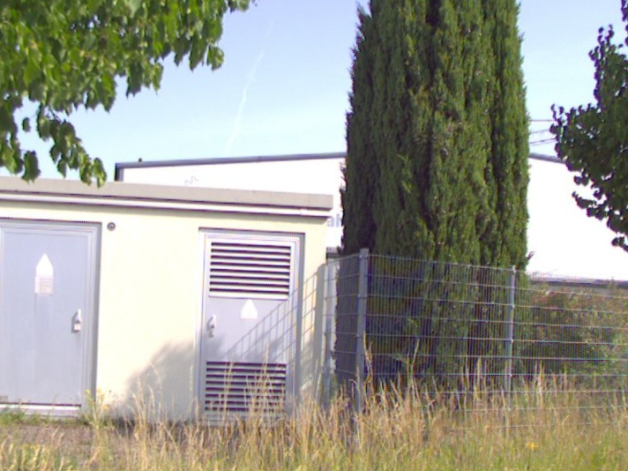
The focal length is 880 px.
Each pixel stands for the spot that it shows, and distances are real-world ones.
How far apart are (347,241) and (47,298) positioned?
4.41m

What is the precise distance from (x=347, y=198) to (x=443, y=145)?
2.01 meters

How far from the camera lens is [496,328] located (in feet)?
38.5

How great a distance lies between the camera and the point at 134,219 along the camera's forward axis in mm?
10124

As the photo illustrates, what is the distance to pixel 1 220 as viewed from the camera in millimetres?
9782

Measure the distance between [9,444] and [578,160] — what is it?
20.2ft

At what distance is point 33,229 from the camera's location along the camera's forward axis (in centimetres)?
984

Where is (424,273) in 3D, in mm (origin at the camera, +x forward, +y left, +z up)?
(10825, -1291, -461)

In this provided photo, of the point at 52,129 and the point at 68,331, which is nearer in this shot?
the point at 52,129

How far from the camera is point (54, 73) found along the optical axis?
2711 mm

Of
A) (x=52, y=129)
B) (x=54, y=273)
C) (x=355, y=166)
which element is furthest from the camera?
(x=355, y=166)

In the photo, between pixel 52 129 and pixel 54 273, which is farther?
pixel 54 273

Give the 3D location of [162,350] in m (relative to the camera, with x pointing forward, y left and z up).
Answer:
(10.09, 1.78, -1.29)

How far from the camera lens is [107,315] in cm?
996

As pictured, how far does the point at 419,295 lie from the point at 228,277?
232 cm

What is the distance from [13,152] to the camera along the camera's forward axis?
3.05 metres

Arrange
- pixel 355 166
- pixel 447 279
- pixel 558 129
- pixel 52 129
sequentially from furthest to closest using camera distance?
pixel 355 166 > pixel 447 279 > pixel 558 129 > pixel 52 129

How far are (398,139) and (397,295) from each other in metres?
1.86

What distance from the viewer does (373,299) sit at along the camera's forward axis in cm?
1136

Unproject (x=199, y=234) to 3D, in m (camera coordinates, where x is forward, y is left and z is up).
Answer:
(10.32, 1.36, 0.02)

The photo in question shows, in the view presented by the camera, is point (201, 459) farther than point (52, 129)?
Yes

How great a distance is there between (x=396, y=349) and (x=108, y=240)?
3.72 meters

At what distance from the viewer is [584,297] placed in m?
23.9
